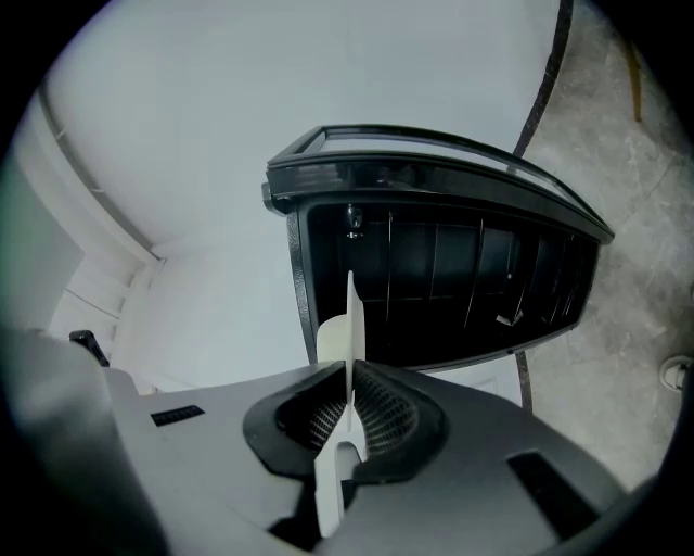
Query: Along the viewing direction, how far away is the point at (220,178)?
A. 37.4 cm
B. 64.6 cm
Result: B
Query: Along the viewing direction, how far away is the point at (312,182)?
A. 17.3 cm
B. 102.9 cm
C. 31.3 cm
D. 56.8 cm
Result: A
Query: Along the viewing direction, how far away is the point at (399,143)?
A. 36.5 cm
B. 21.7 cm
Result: A
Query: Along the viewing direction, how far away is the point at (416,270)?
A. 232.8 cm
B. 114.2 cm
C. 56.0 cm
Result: C
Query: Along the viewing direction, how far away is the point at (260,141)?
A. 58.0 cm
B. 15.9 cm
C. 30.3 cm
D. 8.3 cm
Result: A
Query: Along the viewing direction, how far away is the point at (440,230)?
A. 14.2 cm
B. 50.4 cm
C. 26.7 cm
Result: B
